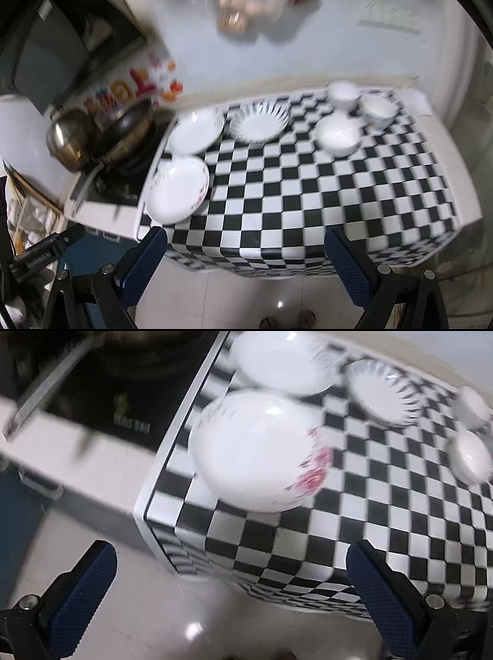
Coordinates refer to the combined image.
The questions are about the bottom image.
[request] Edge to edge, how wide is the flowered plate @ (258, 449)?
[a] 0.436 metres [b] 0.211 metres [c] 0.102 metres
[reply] b
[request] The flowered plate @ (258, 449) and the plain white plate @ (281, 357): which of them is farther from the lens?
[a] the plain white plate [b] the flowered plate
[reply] a
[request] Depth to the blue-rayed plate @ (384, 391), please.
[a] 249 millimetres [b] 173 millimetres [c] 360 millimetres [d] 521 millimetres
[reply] d
